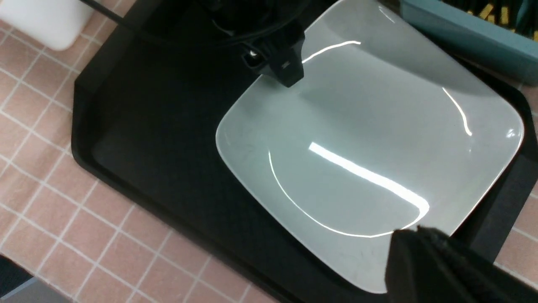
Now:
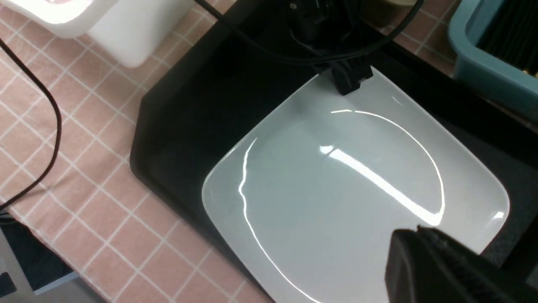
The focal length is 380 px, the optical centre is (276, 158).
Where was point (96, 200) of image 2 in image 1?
[41, 197]
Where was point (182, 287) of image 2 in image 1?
[145, 274]
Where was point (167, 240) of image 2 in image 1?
[122, 229]
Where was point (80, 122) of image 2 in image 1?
[11, 116]
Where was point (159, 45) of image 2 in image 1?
[87, 22]
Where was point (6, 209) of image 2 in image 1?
out of view
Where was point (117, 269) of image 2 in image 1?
[73, 265]
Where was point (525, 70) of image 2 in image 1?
[470, 11]
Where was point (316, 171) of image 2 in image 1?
[270, 139]
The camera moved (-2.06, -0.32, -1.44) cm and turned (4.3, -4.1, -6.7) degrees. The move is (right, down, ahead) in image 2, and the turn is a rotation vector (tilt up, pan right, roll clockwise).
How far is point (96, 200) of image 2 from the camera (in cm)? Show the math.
Same point in image 1: (41, 197)
Lens distortion: small
Corrected for the turn = (41, 197) rotated by (-4.3, 4.1, 6.7) degrees = (71, 198)
Parallax in x = 71 - 96 = -25 px
Pixels from centre = 71 - 276 = -205 px
Depth = (focal length · move right - pixels from centre · move ahead) / parallax = (380 · (-2.06) - (-205) · (-1.44)) / (-25) = (-782.8 - 295.2) / (-25) = -1078 / (-25) = 43.1 cm
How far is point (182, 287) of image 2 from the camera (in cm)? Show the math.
Same point in image 1: (145, 274)
Lens distortion: small
Corrected for the turn = (145, 274) rotated by (-4.3, 4.1, 6.7) degrees = (158, 288)
Parallax in x = 158 - 182 = -24 px
Pixels from centre = 158 - 276 = -118 px
Depth = (focal length · move right - pixels from centre · move ahead) / parallax = (380 · (-2.06) - (-118) · (-1.44)) / (-24) = (-782.8 - 169.92) / (-24) = -952.72 / (-24) = 39.7 cm
